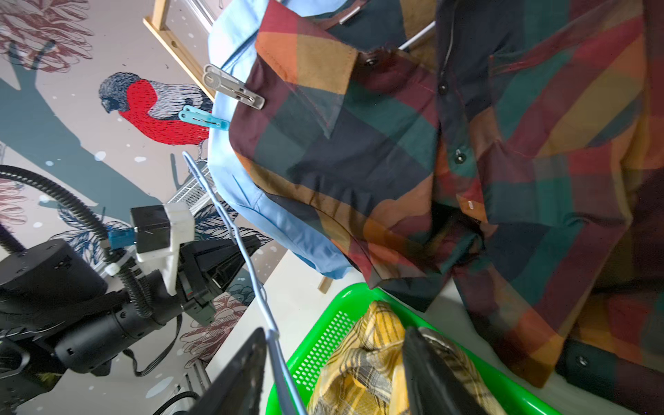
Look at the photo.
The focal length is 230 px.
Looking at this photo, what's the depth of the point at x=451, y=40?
Roughly 0.207 metres.

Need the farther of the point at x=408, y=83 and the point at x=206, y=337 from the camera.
Looks like the point at x=206, y=337.

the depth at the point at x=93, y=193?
That's 0.573 metres.

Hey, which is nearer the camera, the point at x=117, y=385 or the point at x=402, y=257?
The nearer one is the point at x=402, y=257.

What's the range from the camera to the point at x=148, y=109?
Close to 0.638 metres.

